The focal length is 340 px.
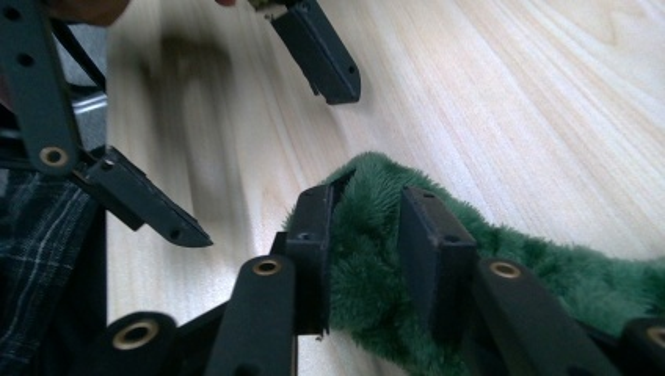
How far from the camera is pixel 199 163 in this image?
0.497ft

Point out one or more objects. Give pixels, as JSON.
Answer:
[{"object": "sock", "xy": [369, 259]}]

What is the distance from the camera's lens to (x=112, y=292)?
5.12 inches

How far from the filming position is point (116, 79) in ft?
0.600

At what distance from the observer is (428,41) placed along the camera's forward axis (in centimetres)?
16.6

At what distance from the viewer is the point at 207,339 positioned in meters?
0.060

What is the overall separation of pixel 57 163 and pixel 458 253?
10.1 centimetres

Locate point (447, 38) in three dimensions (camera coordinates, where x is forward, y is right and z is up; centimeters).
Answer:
(16.6, 5.6, 7.3)

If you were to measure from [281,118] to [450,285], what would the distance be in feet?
0.368

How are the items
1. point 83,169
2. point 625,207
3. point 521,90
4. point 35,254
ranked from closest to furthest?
point 83,169 < point 625,207 < point 521,90 < point 35,254

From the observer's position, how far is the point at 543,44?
0.157m

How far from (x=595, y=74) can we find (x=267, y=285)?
0.544ft

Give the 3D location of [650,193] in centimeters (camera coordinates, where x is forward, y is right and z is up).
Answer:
(12.2, 11.5, -0.2)

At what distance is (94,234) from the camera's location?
210 mm

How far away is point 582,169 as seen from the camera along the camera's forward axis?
12.9 centimetres

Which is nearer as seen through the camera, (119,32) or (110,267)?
(110,267)

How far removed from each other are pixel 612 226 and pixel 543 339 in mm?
97

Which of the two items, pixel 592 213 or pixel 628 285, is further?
pixel 592 213
